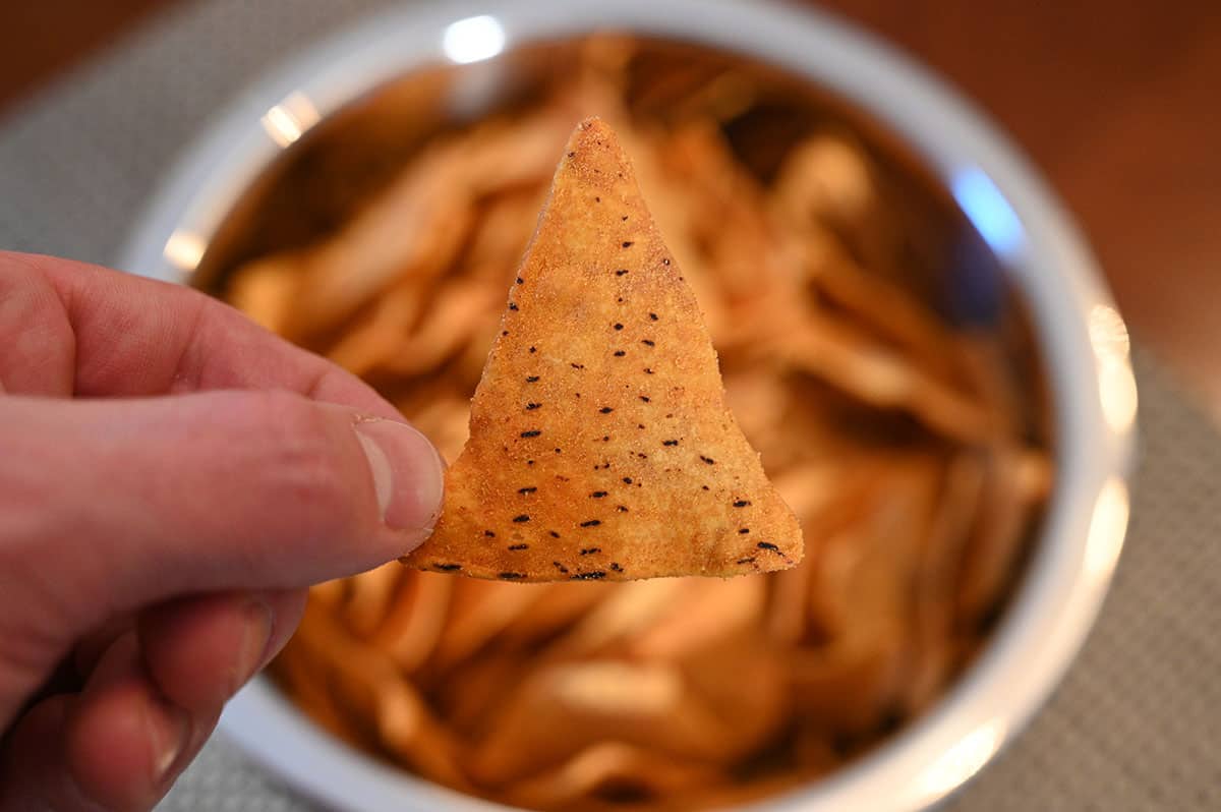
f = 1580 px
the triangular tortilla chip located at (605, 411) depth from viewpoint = 21.2cm
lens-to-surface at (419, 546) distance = 21.1cm
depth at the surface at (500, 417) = 21.2cm
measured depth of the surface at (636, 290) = 21.2cm
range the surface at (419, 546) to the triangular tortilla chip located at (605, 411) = 3.1cm
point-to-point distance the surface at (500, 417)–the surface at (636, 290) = 2.5cm
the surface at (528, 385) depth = 21.2cm
